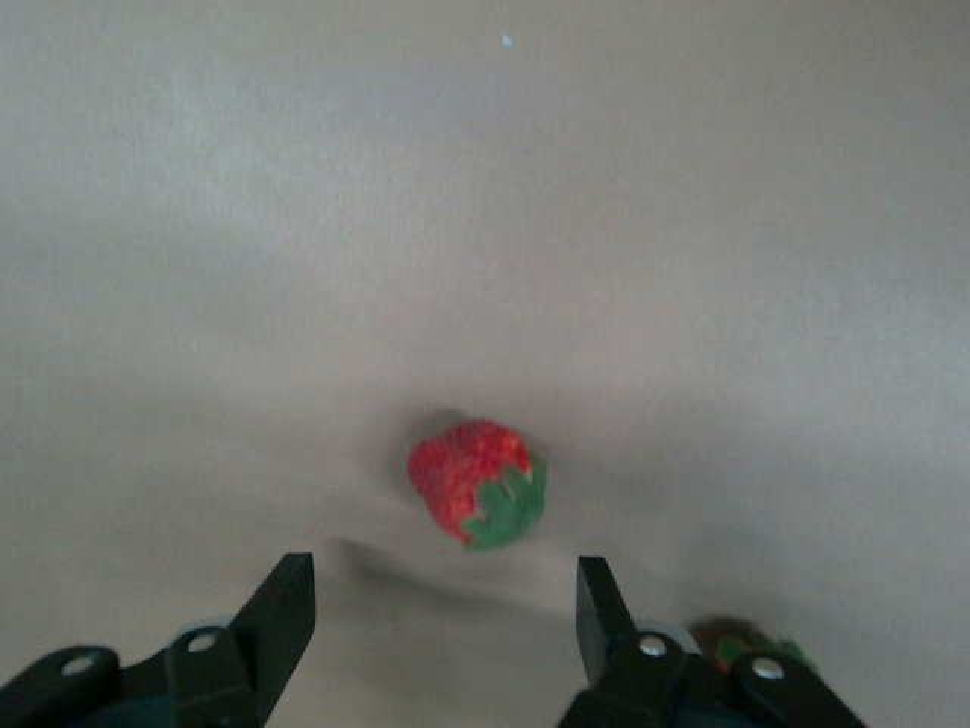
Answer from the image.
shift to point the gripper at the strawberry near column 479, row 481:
0.8 cm to the right, 3.3 cm up.
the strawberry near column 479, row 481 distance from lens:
14.6 cm.
